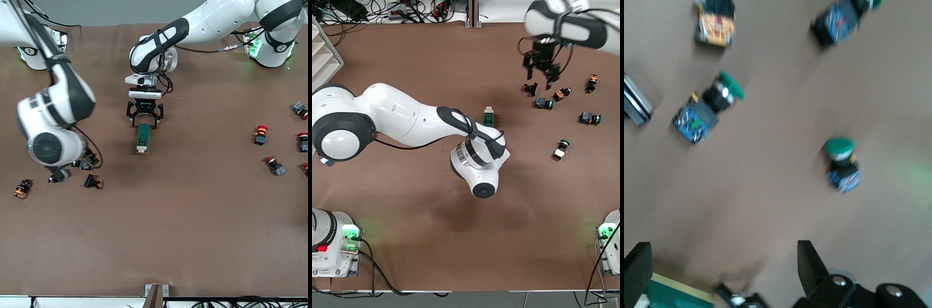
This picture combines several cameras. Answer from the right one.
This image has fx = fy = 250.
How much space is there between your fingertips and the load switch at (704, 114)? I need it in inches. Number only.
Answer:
5.5
